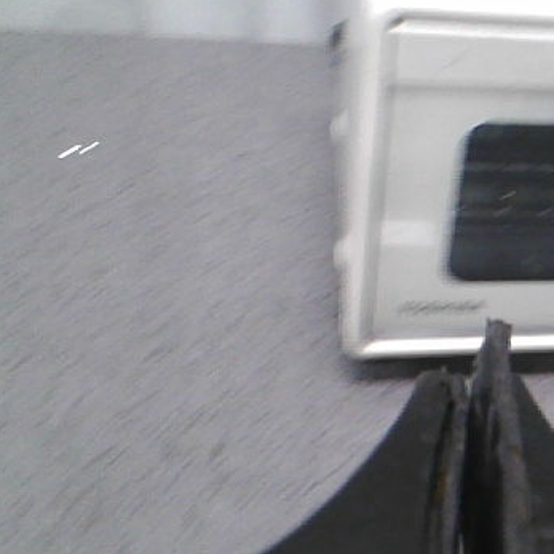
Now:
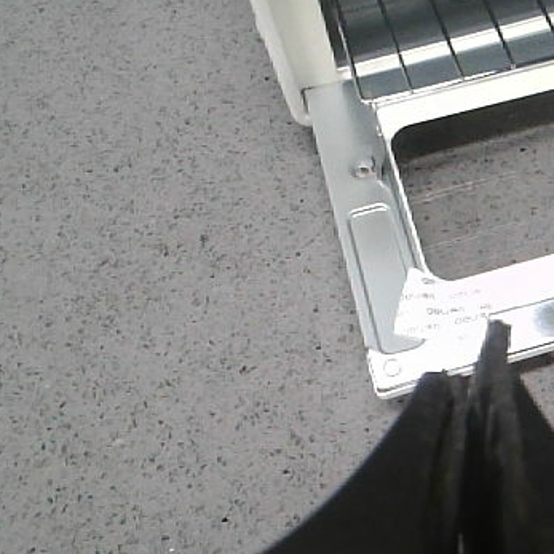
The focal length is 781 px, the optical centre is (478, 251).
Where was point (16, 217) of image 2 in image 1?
[31, 380]
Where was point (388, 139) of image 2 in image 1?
hidden
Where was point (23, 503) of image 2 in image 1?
out of view
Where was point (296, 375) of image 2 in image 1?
out of view
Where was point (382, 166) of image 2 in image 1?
hidden
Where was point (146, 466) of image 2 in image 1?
out of view
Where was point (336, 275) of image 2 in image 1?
hidden
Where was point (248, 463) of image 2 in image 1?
out of view
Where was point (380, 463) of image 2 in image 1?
on the gripper
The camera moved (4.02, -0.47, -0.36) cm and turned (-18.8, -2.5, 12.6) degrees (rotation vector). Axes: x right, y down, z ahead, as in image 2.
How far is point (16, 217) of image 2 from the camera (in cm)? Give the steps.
Match in image 1: (31, 380)
Lens distortion: small
With the camera's turn undone = (31, 380) rotated by (18.8, 2.5, -12.6) degrees = (92, 211)
Disparity in x = 92 - 16 = 76 px
Pixels from centre = 92 - 478 = -386 px
Depth = (focal length · move right - pixels from centre · move ahead) / disparity = (781 · 4.02 - (-386) · (-0.36)) / 76 = (3139.62 - 138.96) / 76 = 3000.66 / 76 = 39.5 cm
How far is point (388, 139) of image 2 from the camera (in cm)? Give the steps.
Match in image 1: hidden, so can't triangulate
Depth by eye ≈ 36.2 cm
